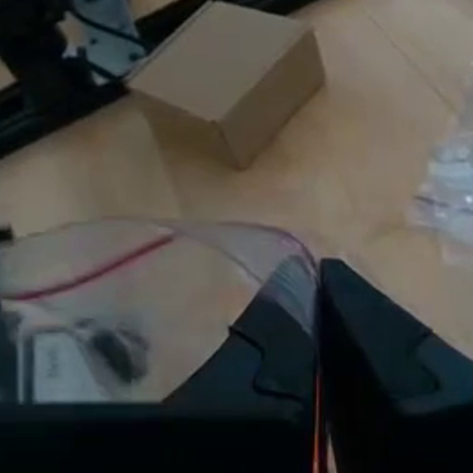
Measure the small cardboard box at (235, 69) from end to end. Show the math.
True size ~ 12.6 cm
Edge pixels: (171, 141), (283, 17)
Size in pixels = sqrt((283 - 171)**2 + (141 - 17)**2) = 167 px
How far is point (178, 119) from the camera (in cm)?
41.8
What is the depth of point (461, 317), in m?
0.304
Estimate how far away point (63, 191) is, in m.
0.467
